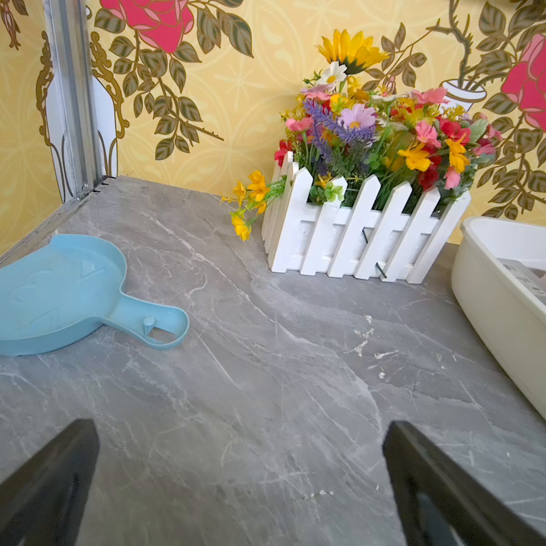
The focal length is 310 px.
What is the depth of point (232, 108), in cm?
46.2
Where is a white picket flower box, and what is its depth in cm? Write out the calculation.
Position in the image: (313, 237)
Edge pixels: (352, 274), (374, 176)
Size in pixels = √((374 - 352)² + (274 - 176)²) = 100 px
Physical size ≈ 11.9 cm
Depth = focal length × physical size / size in pixels = 310 × 11.9 / 100 = 36.9 cm
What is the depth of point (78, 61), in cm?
42.6
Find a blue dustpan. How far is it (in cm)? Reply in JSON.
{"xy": [25, 311], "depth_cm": 26.1}
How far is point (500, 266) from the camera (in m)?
0.282
